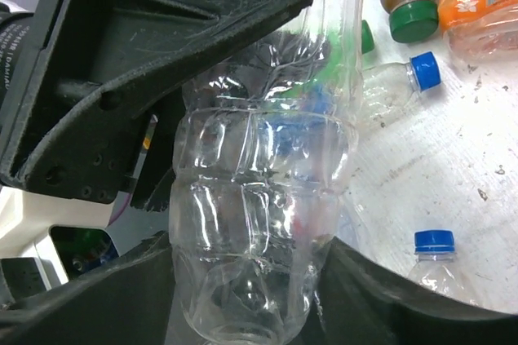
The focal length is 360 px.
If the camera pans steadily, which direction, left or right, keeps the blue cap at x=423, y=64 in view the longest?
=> right
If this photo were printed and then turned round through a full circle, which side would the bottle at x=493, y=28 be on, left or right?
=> right
